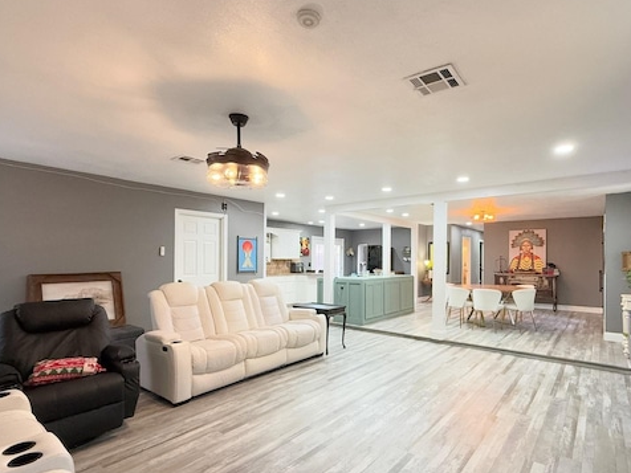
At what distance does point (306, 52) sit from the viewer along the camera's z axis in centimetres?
189

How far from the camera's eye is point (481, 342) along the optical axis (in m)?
4.89

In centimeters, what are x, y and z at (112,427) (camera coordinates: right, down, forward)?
(-149, 144, 259)

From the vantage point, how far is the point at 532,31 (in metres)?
1.57

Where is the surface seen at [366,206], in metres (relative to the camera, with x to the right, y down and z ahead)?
(1.05, -0.58, 6.47)

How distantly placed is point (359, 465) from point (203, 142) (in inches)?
123

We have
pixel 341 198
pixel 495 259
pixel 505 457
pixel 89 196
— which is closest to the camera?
pixel 505 457

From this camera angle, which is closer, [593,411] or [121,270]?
[593,411]

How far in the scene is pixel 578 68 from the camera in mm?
1824

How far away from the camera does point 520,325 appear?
6052 millimetres

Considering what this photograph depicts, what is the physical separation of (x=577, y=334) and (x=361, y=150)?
516 centimetres

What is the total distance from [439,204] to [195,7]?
471 cm

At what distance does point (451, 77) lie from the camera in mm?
2013

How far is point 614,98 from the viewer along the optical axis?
2.12m

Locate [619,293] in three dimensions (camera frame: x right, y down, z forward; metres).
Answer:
(4.96, 0.93, 4.79)

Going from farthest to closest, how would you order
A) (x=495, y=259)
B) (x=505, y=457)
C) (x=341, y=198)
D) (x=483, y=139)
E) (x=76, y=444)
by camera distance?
(x=495, y=259), (x=341, y=198), (x=483, y=139), (x=76, y=444), (x=505, y=457)

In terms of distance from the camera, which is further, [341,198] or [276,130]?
[341,198]

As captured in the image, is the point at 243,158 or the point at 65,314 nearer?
the point at 243,158

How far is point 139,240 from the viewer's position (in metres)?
5.44

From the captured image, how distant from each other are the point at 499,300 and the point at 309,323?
3527 millimetres

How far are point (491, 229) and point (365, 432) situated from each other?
8.22 m

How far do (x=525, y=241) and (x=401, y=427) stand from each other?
25.7 ft

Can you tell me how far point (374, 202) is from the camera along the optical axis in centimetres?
625
